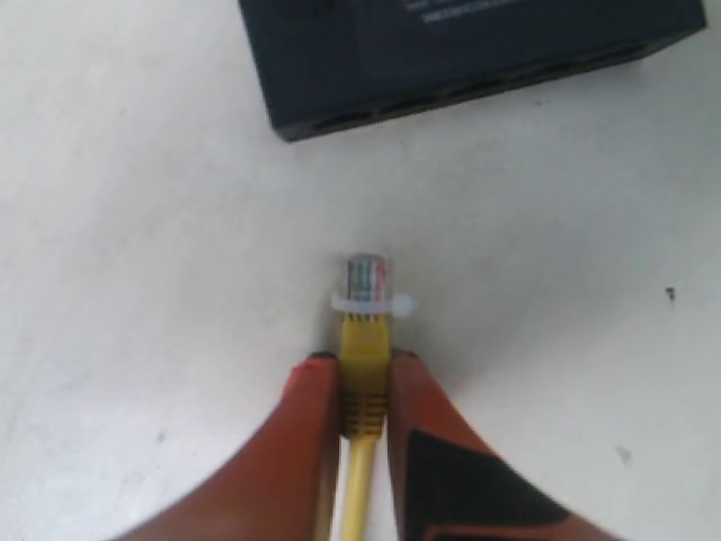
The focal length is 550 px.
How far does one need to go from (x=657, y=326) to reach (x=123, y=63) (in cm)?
13.6

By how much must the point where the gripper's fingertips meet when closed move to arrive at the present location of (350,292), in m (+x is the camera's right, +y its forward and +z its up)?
(-0.003, 0.001, 0.021)

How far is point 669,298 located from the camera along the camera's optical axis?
0.13 m

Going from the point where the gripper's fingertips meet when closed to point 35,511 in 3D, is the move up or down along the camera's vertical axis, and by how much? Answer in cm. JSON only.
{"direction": "down", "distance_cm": 2.9}

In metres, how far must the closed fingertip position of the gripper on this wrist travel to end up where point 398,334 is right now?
0.02

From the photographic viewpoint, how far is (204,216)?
126 mm

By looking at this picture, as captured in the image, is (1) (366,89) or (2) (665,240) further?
(2) (665,240)

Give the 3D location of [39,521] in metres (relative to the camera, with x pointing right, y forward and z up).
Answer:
(-0.074, 0.129, -0.064)

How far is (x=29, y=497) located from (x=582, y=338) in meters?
0.13

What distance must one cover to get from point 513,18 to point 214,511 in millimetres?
94

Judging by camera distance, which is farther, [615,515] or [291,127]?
[615,515]

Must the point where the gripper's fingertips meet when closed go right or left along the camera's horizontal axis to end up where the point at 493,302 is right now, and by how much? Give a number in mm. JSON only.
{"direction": "right", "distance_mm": 30}

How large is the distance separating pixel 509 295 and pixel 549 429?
0.03 meters

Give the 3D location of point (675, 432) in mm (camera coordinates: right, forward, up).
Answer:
(76, 135, -45)

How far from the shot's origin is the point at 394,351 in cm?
13.0

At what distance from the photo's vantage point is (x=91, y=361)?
0.13 m

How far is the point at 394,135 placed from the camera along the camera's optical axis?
127 millimetres

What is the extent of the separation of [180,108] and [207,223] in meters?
0.03

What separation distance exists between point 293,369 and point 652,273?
0.09 metres

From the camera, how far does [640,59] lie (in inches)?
5.05

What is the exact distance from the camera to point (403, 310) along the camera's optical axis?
0.425 feet

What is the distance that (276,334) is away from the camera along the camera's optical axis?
12.8 centimetres

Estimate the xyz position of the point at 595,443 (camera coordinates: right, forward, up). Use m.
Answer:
(0.056, 0.134, -0.047)

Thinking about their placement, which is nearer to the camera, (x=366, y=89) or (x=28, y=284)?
(x=366, y=89)

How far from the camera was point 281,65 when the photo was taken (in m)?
0.10
